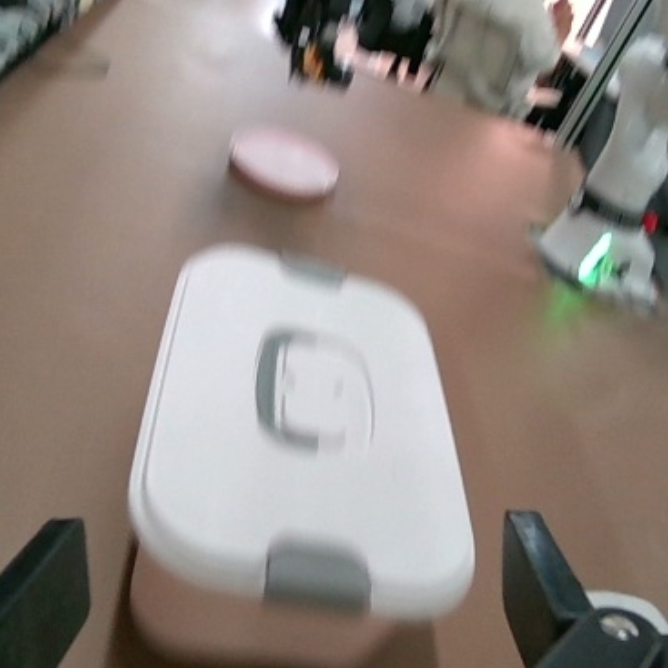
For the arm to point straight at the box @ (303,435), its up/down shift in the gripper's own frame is 4 inches down.
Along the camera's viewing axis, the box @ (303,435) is 20 inches out.
